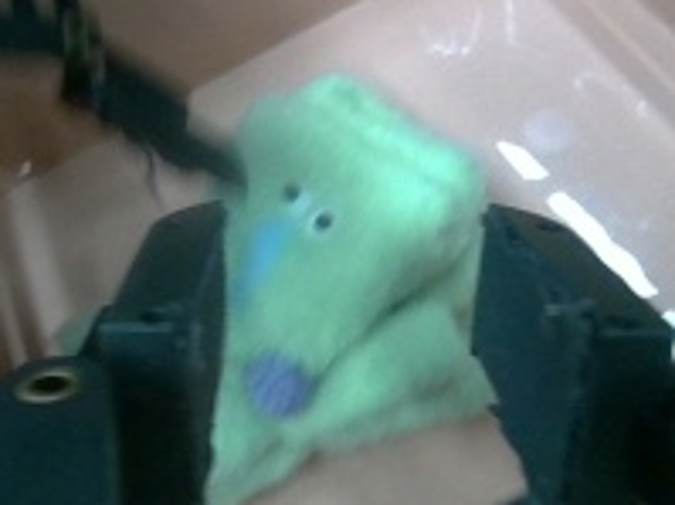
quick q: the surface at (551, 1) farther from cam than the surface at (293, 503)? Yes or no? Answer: Yes.
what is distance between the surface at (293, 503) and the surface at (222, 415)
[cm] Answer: Approximately 4.0 centimetres.
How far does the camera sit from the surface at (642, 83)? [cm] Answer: Approximately 23.5 centimetres.
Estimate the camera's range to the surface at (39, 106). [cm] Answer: Approximately 23.9 centimetres.
